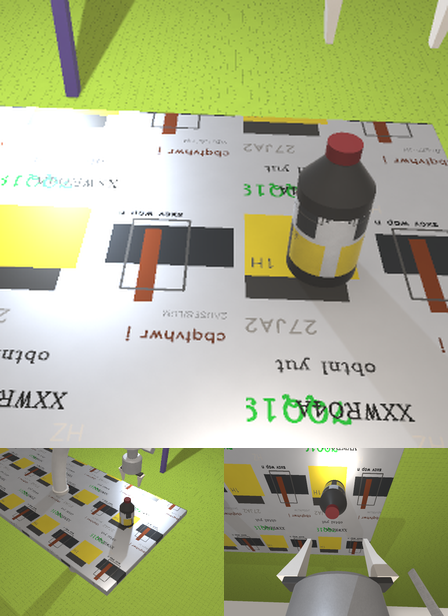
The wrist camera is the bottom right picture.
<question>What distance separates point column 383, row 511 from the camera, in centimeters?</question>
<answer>112.0 centimeters.</answer>
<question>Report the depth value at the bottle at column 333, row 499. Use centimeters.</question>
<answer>21.2 centimeters.</answer>
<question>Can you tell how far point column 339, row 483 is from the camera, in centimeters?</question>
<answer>27.6 centimeters.</answer>
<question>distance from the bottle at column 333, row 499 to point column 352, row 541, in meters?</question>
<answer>0.290 meters.</answer>
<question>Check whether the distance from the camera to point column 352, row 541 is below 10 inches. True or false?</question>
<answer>False.</answer>
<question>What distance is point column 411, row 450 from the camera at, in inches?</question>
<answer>30.1 inches.</answer>
